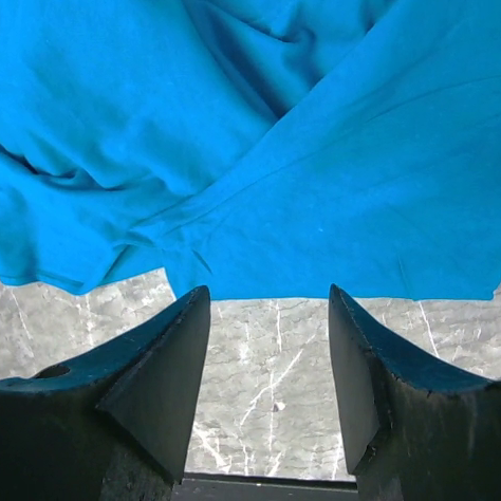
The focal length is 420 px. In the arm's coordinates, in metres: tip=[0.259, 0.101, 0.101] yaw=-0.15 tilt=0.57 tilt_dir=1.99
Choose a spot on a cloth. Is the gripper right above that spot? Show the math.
Cloth: pixel (265, 146)
Spot straight below the gripper: (327, 218)
Error right in the image: about -0.029 m
Error up in the image: about 0.039 m
Image right, in the arm's axes = (cos(yaw), sin(yaw)) = (cos(-0.15), sin(-0.15)) = (0.989, -0.149)
Image up, in the arm's axes = (-sin(yaw), cos(yaw)) = (0.149, 0.989)
Move = error right * image right + error up * image up = -0.029 * (0.989, -0.149) + 0.039 * (0.149, 0.989) = (-0.023, 0.043) m
New position = tip + move = (0.259, 0.101) + (-0.023, 0.043) = (0.236, 0.144) m
Length of the move = sqrt((-0.023)^2 + 0.043^2) = 0.049 m
Lined up (within 0.02 m)? 0.049 >= 0.02, so no
